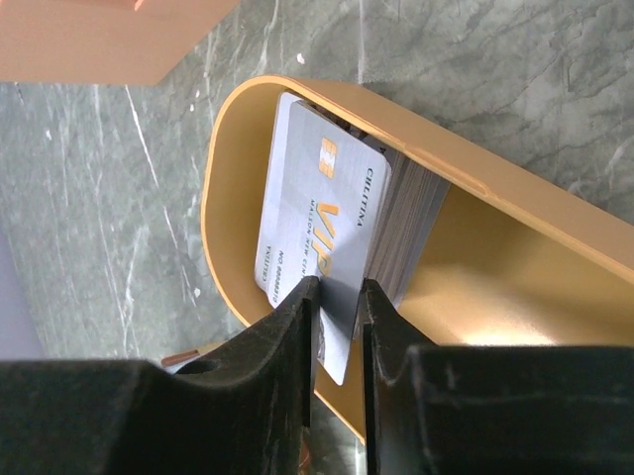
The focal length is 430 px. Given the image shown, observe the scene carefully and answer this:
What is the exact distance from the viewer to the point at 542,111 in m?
0.124

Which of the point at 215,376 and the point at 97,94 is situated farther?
the point at 97,94

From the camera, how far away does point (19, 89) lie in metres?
0.467

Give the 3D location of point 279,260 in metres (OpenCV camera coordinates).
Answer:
(-0.014, 0.009, 0.170)

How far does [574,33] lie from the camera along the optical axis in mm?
114

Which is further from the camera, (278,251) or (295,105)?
(278,251)

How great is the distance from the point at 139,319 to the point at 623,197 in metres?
0.374

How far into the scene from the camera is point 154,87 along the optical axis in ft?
0.919

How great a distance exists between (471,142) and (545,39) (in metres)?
0.036

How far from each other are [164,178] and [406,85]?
0.644 feet

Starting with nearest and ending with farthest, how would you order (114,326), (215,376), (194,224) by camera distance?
(215,376) → (194,224) → (114,326)

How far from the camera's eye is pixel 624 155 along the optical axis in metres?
0.111

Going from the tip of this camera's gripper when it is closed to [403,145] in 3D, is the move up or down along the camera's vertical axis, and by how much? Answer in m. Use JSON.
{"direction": "up", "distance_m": 0.042}

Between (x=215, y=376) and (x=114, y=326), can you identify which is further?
(x=114, y=326)

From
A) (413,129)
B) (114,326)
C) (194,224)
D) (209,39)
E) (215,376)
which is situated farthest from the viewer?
(114,326)

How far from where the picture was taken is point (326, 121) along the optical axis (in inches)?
5.21

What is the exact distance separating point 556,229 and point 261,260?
0.121 metres

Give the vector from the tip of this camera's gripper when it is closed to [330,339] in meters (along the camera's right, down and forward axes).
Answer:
(-0.004, 0.018, 0.001)

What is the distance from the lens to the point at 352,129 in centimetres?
12.9

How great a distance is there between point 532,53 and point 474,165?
0.044 metres

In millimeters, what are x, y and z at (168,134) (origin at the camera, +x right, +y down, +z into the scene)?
(-93, -65, 280)

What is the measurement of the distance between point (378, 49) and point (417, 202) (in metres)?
0.063

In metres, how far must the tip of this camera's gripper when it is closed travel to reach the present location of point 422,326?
0.043

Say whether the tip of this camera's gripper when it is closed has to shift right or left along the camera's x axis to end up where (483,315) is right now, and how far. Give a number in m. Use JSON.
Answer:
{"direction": "right", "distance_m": 0.051}

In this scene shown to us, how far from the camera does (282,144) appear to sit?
15.2cm

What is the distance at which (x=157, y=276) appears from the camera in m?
0.342

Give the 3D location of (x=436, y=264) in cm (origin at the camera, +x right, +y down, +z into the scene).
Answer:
(4.5, 1.0, 15.9)
